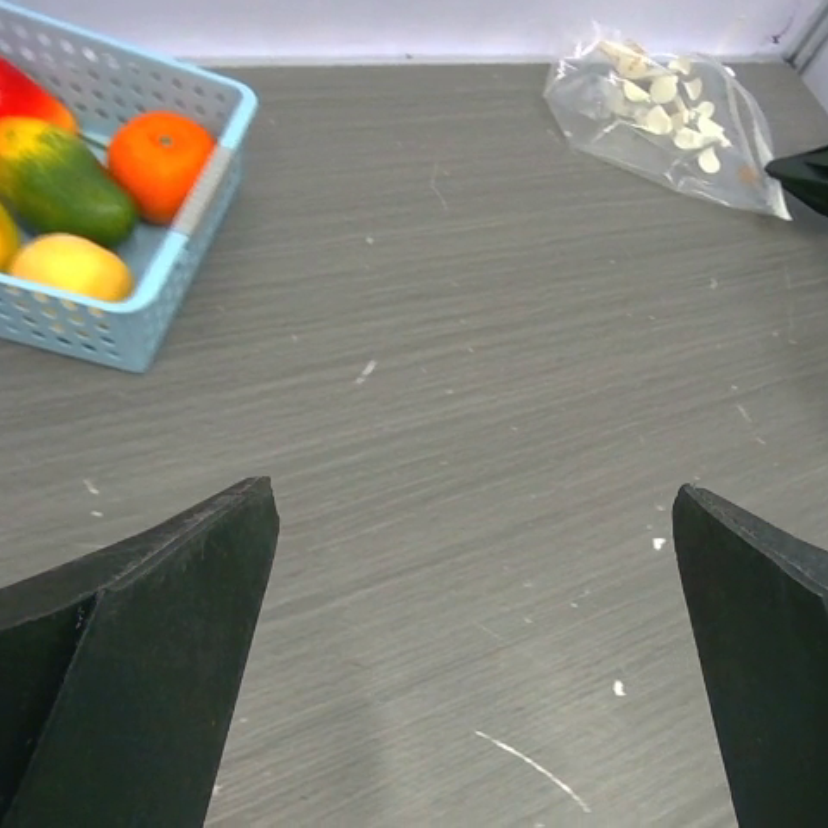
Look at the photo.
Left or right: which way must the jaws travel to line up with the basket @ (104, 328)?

Left, I think.

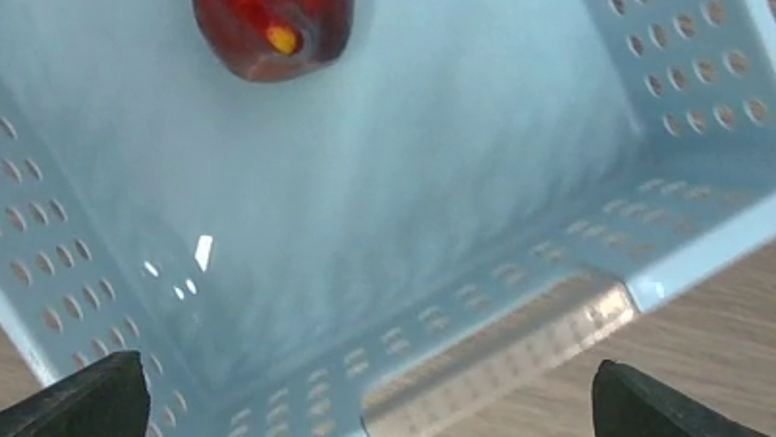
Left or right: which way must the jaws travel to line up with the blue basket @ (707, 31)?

Right, I think.

